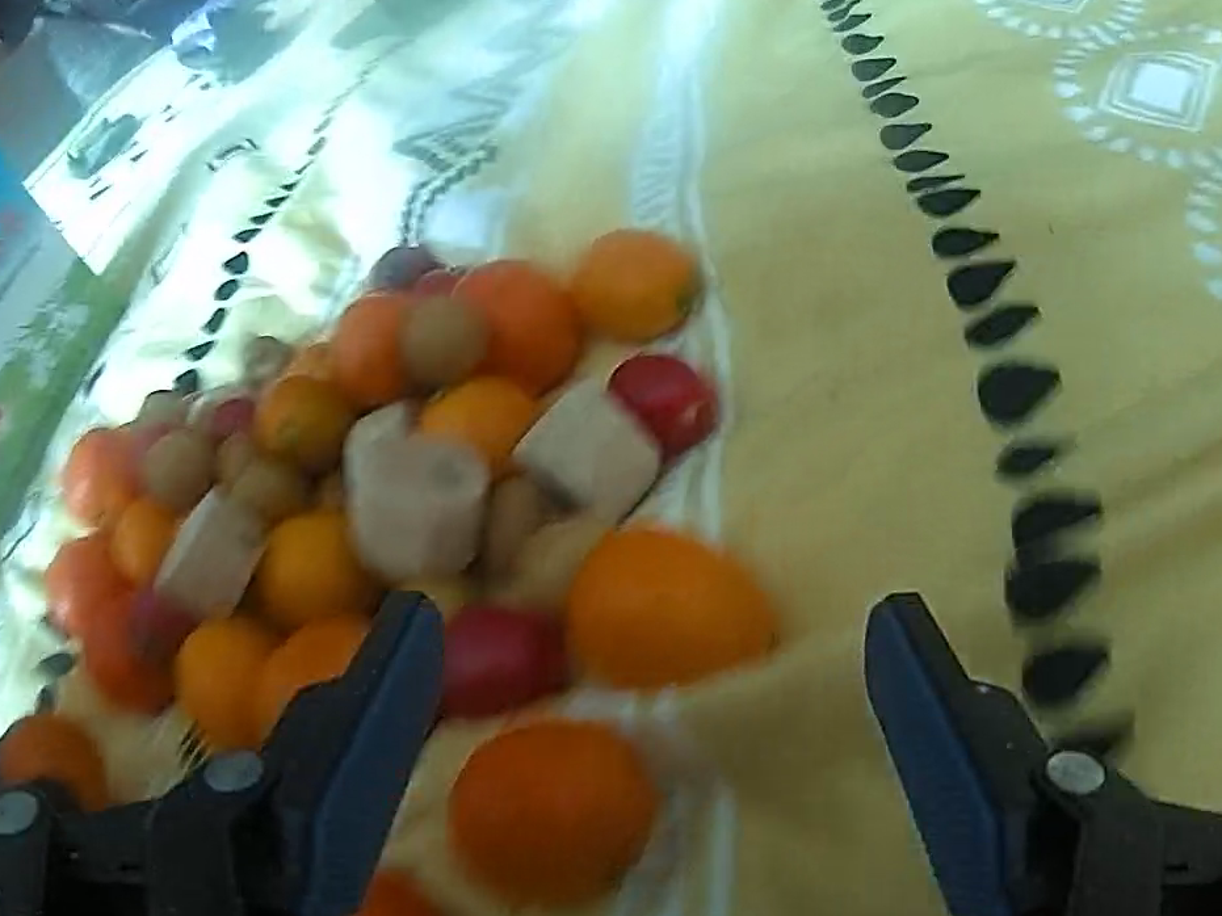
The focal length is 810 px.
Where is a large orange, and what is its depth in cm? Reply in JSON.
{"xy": [658, 604], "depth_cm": 15.0}
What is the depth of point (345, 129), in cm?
42.0
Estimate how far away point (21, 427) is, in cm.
34.2
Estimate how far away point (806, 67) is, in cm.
29.9
